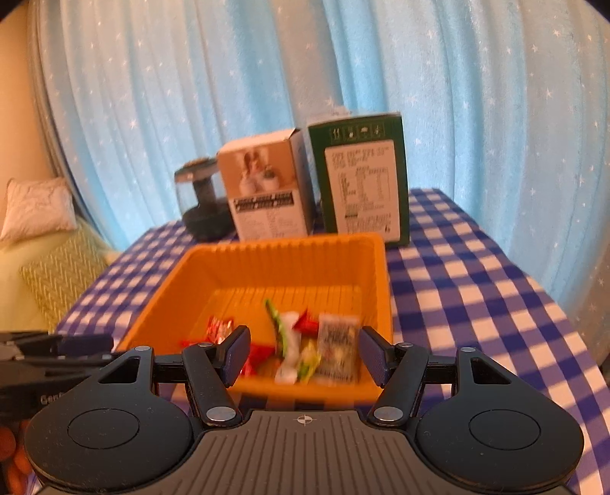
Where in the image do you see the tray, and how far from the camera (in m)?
(382, 273), 0.279 m

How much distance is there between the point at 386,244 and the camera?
42.2 centimetres

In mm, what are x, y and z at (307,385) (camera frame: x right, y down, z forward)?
(2, 89, 196)

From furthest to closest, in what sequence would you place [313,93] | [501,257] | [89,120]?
1. [89,120]
2. [313,93]
3. [501,257]

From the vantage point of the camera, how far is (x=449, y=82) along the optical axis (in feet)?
1.542

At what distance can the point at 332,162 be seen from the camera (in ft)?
1.180

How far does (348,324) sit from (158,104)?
905mm

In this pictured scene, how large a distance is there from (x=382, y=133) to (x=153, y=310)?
14.23 inches

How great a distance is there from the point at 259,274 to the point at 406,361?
12.57 inches

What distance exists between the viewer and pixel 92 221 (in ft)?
3.863

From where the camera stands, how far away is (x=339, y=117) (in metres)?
0.361

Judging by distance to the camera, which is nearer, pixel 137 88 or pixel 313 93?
pixel 313 93

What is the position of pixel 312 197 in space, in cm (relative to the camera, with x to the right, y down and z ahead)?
(1.6, -12.4, 52.9)

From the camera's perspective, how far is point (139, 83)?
2.314 feet

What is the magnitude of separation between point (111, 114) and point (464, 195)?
1.274 meters

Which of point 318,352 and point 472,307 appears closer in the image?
point 318,352

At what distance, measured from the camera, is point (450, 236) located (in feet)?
1.396

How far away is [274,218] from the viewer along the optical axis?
1.643 feet
